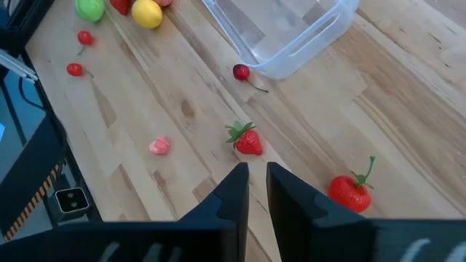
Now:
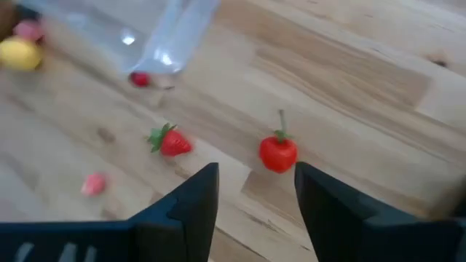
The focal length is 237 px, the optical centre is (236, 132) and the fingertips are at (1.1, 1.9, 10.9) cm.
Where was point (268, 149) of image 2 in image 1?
[341, 187]
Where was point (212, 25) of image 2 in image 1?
[332, 50]
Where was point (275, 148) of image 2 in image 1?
[350, 190]
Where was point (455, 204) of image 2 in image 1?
out of view
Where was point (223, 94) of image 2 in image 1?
[313, 117]
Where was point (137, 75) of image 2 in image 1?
[240, 68]
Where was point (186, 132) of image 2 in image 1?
[262, 137]
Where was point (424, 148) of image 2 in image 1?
out of view
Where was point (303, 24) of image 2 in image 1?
[426, 83]
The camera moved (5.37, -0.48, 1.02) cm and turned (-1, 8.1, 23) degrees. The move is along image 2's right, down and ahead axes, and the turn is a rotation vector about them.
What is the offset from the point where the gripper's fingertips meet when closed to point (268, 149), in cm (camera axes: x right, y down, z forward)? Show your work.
Match in image 1: (341, 187)
Lens distortion: small
Corrected for the turn = (341, 187) rotated by (1, -8.1, -23) degrees = (315, 144)
Disparity in x = 315 - 268 = 47 px
Pixels from centre = 315 - 236 = 79 px
Depth = (focal length * move right - pixels from centre * move ahead) / disparity = (237 * 5.37 - 79 * 1.02) / 47 = (1272.69 - 80.58) / 47 = 1192.11 / 47 = 25.4 cm
Right of the camera = (x - centre x) * depth / focal length = (268 - 236) * 25.4 / 237 = 3.4 cm
Down from the camera = (y - centre y) * depth / focal length = (149 - 132) * 25.4 / 237 = 1.8 cm
Offset = (right, down, depth) - fingertips = (3.4, 1.8, 25.4) - (1.1, 1.9, 10.9) = (2.3, -0.1, 14.5) cm
If I closed now, would that point be between the fingertips? no
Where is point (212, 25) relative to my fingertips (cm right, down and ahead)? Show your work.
Match in image 1: (332, 50)
Lens distortion: small
Corrected for the turn = (332, 50) rotated by (1, -8.1, -23) degrees = (258, 25)
Disparity in x = 258 - 212 = 46 px
Pixels from centre = 258 - 236 = 22 px
Depth = (focal length * move right - pixels from centre * move ahead) / disparity = (237 * 5.37 - 22 * 1.02) / 46 = (1272.69 - 22.44) / 46 = 1250.25 / 46 = 27.2 cm
Right of the camera = (x - centre x) * depth / focal length = (212 - 236) * 27.2 / 237 = -2.8 cm
Down from the camera = (y - centre y) * depth / focal length = (25 - 132) * 27.2 / 237 = -12.3 cm
Offset = (right, down, depth) - fingertips = (-2.8, -12.3, 27.2) - (1.1, 1.9, 10.9) = (-3.9, -14.2, 16.3) cm
If I closed now, would that point be between the fingertips? no
